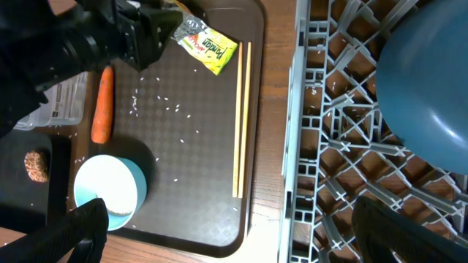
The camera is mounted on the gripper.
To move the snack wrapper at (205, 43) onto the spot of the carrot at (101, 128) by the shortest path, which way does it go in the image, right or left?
Left
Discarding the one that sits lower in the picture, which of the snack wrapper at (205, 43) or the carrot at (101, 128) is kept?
The snack wrapper
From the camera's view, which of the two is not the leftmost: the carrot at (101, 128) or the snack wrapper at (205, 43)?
The snack wrapper
